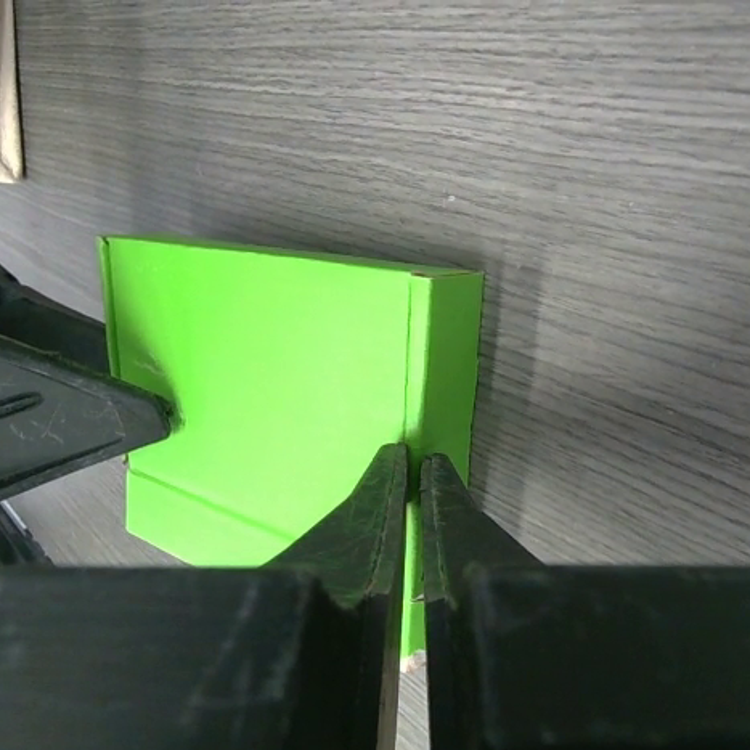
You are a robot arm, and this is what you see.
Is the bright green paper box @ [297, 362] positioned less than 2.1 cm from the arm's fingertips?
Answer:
No
